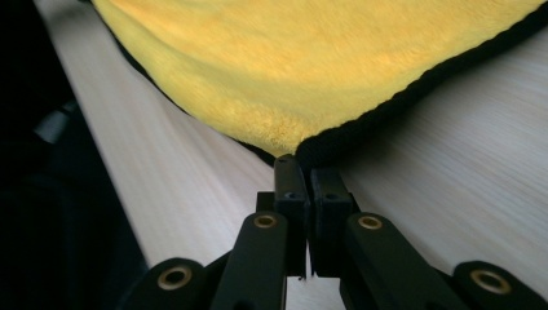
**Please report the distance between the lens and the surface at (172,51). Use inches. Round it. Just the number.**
9

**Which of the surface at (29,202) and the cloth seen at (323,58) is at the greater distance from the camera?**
surface at (29,202)

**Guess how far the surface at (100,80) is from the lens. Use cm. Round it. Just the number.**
26

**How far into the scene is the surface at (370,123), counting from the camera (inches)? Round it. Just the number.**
5

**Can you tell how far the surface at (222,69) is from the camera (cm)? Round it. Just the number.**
20

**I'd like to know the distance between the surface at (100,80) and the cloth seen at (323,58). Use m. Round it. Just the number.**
0.21

